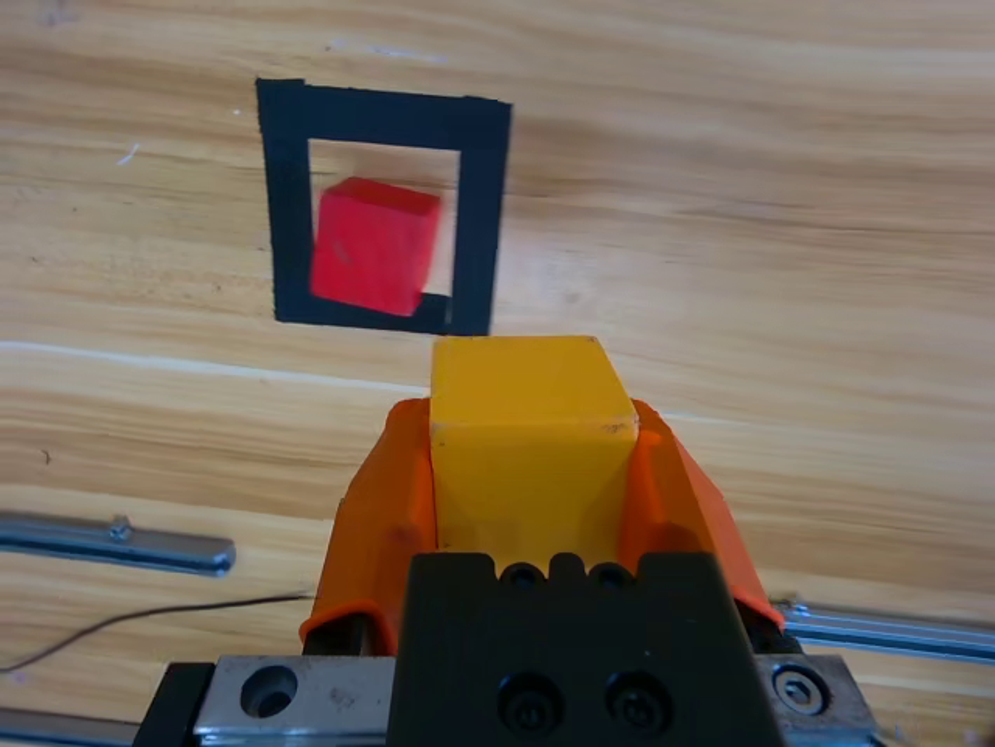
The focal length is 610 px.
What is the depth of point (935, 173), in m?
0.238
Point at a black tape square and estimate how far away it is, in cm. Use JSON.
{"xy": [285, 201], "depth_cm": 26.1}
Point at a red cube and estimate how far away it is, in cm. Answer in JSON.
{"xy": [373, 246], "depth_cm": 22.5}
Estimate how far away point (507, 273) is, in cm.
26.9
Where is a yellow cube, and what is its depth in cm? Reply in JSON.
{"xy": [527, 444], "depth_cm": 11.9}
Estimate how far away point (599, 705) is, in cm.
6.3
